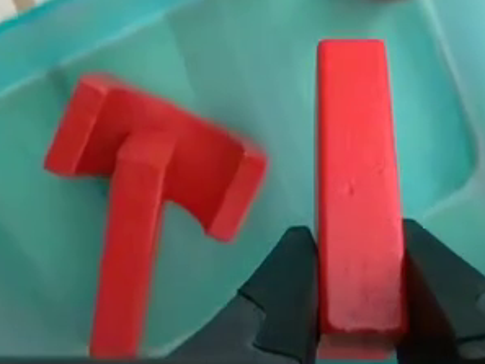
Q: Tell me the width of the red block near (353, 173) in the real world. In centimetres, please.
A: 1.5 cm
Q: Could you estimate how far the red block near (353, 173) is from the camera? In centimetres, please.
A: 9.7 cm
